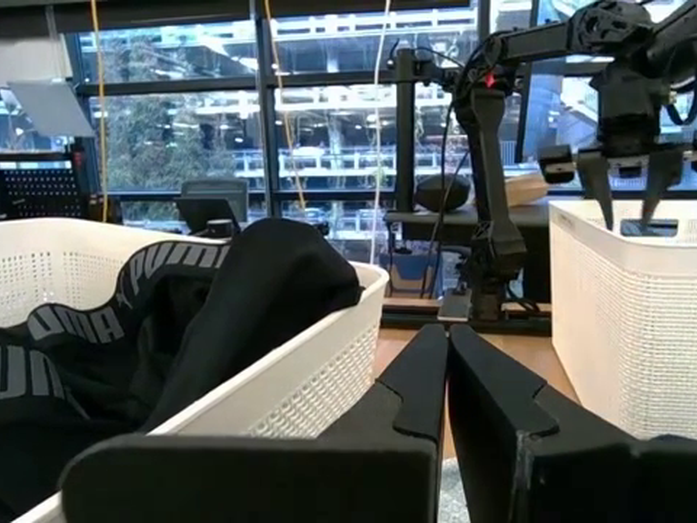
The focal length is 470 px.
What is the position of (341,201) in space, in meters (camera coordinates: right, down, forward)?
(-0.038, -0.430, 3.390)

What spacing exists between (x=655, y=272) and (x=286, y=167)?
3.25 m

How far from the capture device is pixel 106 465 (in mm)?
37

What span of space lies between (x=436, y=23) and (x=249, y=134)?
58.19 inches

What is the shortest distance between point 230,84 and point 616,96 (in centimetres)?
325.7

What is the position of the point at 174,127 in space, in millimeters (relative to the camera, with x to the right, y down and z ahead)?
(-1226, -958, 3472)

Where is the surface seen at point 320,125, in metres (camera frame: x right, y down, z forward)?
(-0.188, -0.944, 3.308)

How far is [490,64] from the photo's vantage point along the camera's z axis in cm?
68.8

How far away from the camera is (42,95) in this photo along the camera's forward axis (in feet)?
10.29

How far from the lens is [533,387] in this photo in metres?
0.07

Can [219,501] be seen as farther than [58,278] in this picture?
No

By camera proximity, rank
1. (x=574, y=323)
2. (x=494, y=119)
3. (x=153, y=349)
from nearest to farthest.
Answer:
(x=153, y=349) → (x=574, y=323) → (x=494, y=119)

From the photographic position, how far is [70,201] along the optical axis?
2.36 meters

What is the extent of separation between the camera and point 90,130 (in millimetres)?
3146

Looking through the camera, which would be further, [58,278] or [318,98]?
[318,98]

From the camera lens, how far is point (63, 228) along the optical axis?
402 mm

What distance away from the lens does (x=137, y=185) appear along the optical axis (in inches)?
141.30

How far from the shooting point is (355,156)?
10.854ft

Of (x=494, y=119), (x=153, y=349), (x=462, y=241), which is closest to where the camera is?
(x=153, y=349)

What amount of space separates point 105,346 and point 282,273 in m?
0.18

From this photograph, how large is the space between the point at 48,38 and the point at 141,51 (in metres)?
0.58

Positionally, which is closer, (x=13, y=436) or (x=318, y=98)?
(x=13, y=436)

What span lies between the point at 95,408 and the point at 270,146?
330.2cm
